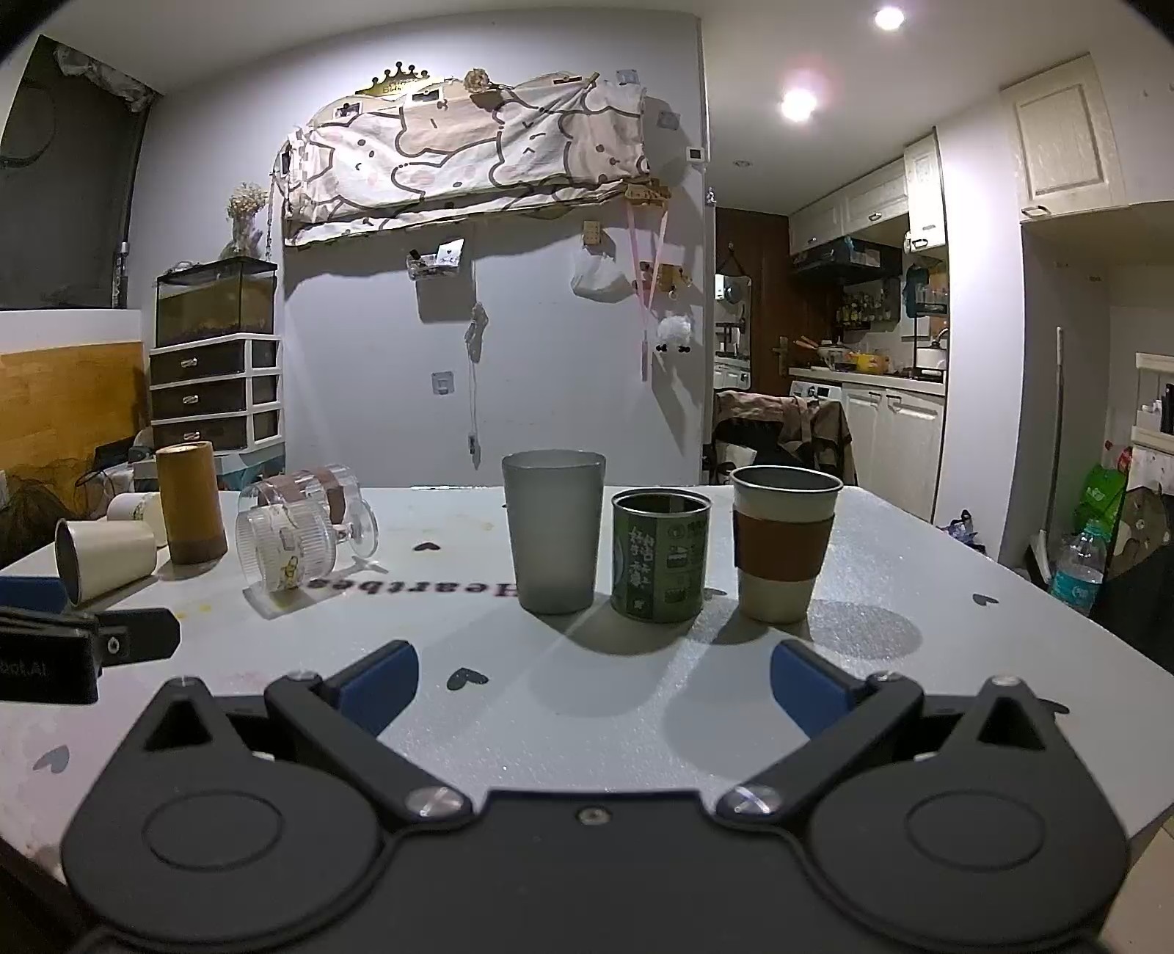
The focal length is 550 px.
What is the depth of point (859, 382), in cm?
238.5
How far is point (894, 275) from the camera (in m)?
2.559
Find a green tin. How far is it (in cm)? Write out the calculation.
Location: (658, 525)
Edge pixels: (613, 555), (705, 555)
Apparent size = 705 - 613 = 92 px
Physical size ≈ 6.6 cm
Distance = focal length × physical size / apparent size = 550 × 6.6 / 92 = 39.5 cm
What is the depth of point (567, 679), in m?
0.315
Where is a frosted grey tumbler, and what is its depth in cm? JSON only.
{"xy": [552, 488], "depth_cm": 37.0}
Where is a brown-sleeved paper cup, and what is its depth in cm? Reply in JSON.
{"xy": [784, 508], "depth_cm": 34.7}
